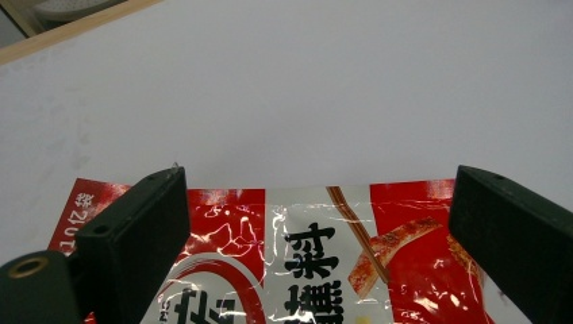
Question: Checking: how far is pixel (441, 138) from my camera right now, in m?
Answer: approx. 0.194 metres

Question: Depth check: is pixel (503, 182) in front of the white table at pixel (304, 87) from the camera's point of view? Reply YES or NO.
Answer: YES

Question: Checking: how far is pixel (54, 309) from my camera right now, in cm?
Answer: approx. 4.8 centimetres

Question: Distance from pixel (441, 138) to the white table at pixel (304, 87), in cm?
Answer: approx. 10.7 centimetres

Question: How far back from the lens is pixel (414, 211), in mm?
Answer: approx. 147 millimetres

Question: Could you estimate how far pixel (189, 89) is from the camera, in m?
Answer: approx. 0.244 metres

